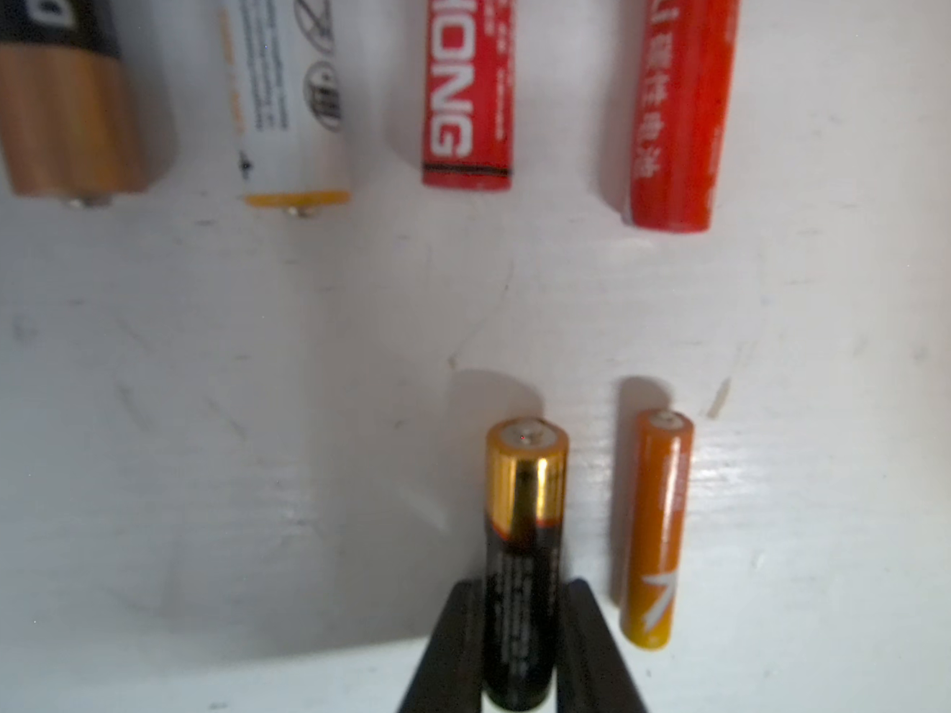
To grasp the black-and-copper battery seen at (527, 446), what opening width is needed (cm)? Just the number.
1.2
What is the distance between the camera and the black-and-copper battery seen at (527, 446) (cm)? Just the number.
7.8
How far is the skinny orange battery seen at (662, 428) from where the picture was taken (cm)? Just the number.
8.4
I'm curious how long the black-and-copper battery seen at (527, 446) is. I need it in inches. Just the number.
1.9
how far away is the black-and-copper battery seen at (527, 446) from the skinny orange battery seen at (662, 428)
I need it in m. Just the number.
0.024
